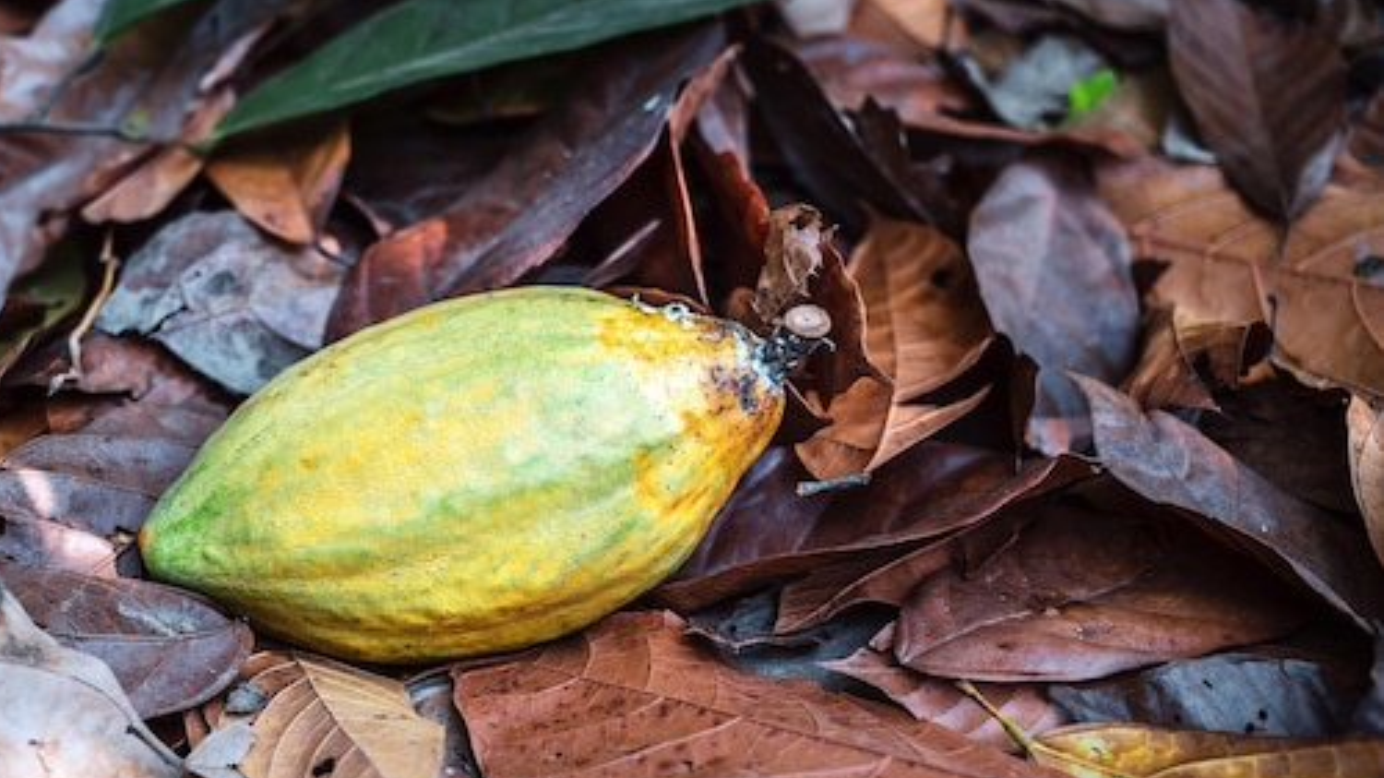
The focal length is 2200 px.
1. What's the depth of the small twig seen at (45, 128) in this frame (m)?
The camera is 0.693 m from the small twig seen at (45, 128).
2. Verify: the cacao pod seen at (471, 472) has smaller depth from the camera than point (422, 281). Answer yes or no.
Yes.
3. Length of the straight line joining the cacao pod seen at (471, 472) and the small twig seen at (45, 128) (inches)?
About 8.9 in, straight-line.
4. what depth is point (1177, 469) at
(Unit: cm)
It's roughly 58.8 cm from the lens.
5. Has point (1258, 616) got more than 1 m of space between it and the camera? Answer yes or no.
No.
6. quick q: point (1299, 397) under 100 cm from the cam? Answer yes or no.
Yes.
